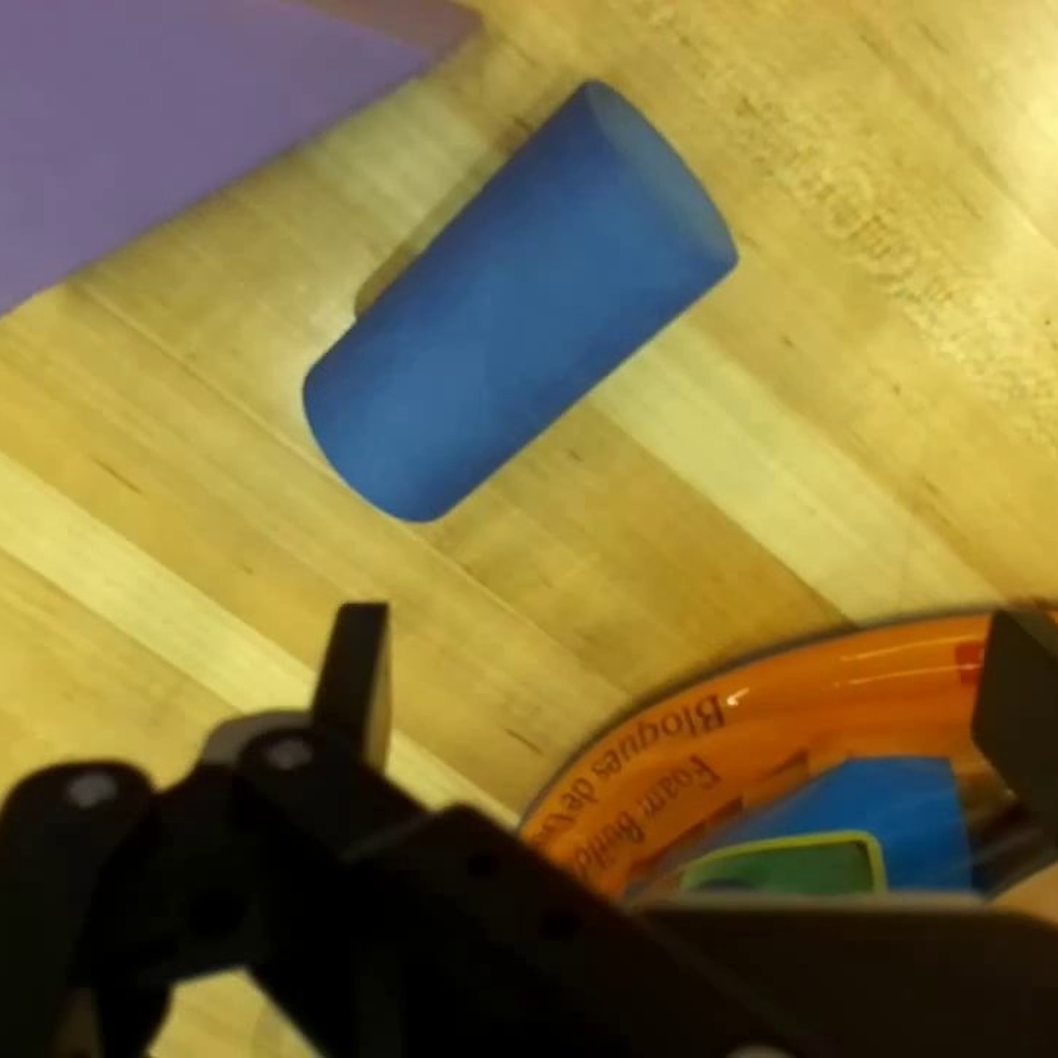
Suppose the image were accidentally flipped horizontally. Would the blue foam cylinder at pixel [522, 309] then show up to the right or left of the purple triangular block at pixel [138, 132]?
left
A lid slides in horizontally and hides the purple triangular block at pixel [138, 132] only after hiding the blue foam cylinder at pixel [522, 309]. From which side of the image does it enter: right or left?
right
